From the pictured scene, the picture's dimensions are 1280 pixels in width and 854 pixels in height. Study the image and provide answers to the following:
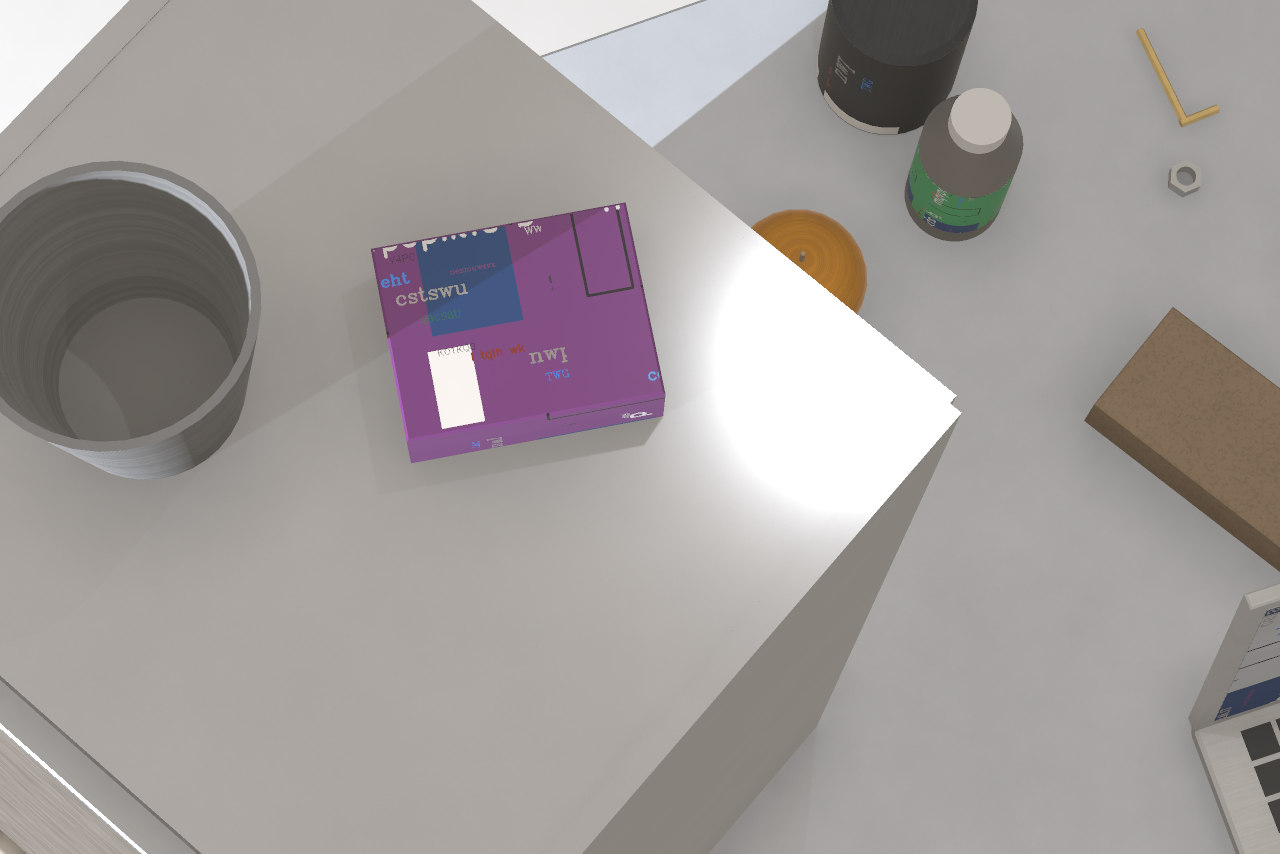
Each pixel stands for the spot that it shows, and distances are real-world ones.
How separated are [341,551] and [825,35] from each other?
71.1cm

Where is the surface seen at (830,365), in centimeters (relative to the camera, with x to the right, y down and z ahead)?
(6.1, -2.0, 101.2)

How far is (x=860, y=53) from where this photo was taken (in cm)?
159.2

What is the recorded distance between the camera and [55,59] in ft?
8.426

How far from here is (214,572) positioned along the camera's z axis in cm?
99.1

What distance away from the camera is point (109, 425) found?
3.276 feet

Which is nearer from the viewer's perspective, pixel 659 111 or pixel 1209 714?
pixel 1209 714

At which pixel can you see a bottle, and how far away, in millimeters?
[963, 165], 1584 millimeters

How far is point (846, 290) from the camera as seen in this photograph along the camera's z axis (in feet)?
5.278

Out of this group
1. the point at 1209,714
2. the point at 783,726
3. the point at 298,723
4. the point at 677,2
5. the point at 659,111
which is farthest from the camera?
the point at 677,2

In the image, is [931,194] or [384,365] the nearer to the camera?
[384,365]

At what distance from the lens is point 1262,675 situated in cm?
154.1

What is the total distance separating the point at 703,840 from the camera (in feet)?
4.832

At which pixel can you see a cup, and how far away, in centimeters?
[125, 317], 100.7 centimeters

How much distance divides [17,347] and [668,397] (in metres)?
0.204

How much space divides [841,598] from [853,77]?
21.57 inches

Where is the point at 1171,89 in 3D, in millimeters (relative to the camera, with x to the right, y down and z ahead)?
(284, -181, 1695)

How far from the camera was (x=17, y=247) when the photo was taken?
0.943 m

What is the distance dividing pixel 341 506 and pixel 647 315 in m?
0.114
